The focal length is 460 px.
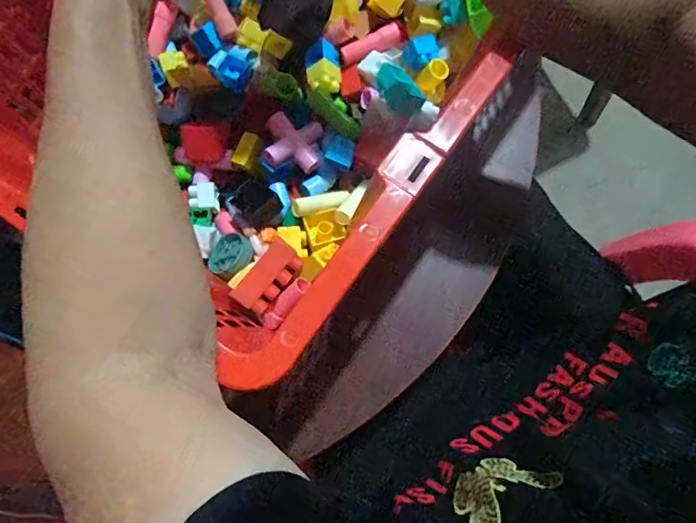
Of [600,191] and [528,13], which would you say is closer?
[528,13]

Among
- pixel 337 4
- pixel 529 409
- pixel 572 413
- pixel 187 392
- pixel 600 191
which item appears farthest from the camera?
pixel 600 191

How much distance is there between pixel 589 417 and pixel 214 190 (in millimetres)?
332

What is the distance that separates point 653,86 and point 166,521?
0.321 metres

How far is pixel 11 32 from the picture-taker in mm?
350

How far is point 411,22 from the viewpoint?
421 millimetres

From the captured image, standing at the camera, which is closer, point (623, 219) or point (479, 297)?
point (479, 297)

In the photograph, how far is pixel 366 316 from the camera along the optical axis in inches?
15.97

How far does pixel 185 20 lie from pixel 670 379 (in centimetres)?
49.3

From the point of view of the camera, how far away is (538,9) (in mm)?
270

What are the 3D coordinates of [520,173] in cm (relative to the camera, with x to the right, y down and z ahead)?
(16.2, -8.2, 42.9)

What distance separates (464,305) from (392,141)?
0.160m

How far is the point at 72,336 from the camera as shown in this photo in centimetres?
18.1

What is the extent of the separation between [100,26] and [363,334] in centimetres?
28.7

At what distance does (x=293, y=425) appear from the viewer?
0.368 m

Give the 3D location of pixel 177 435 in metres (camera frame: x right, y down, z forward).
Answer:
(-0.065, 0.066, 0.173)

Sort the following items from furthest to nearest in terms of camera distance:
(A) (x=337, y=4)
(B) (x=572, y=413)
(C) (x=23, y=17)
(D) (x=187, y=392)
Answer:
1. (A) (x=337, y=4)
2. (C) (x=23, y=17)
3. (B) (x=572, y=413)
4. (D) (x=187, y=392)

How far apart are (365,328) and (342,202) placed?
0.113 m

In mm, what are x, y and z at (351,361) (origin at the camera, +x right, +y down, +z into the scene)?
(3, 87, 398)

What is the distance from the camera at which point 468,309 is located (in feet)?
1.341

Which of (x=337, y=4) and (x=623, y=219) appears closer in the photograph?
(x=337, y=4)

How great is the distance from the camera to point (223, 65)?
1.450ft

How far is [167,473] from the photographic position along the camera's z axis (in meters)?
0.158
